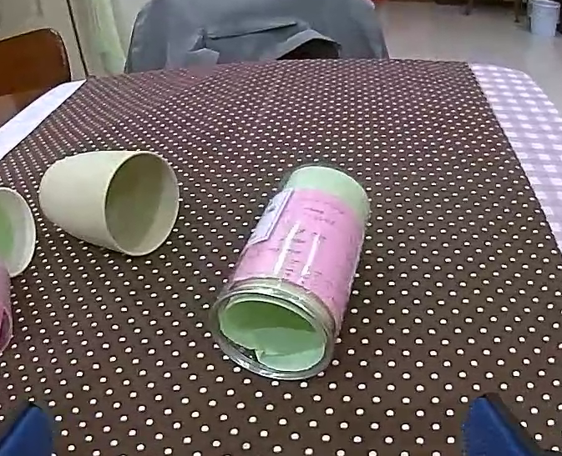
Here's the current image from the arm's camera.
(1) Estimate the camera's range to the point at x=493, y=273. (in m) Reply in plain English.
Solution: Seen from the camera, the point at x=493, y=273 lies at a depth of 0.337 meters.
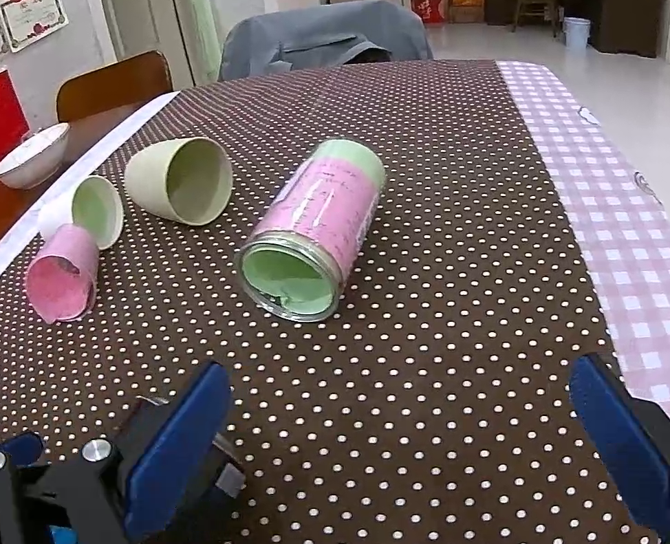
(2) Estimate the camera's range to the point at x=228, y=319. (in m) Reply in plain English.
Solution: Seen from the camera, the point at x=228, y=319 lies at a depth of 0.294 meters.
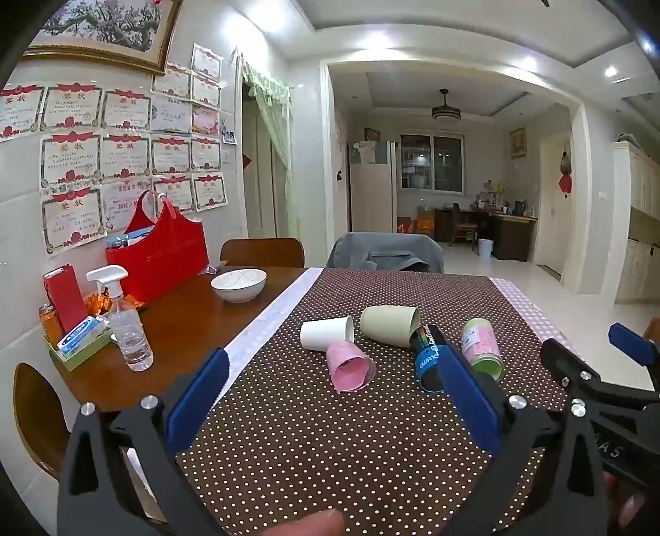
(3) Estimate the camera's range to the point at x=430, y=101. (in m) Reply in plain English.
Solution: Seen from the camera, the point at x=430, y=101 lies at a depth of 3.422 meters.
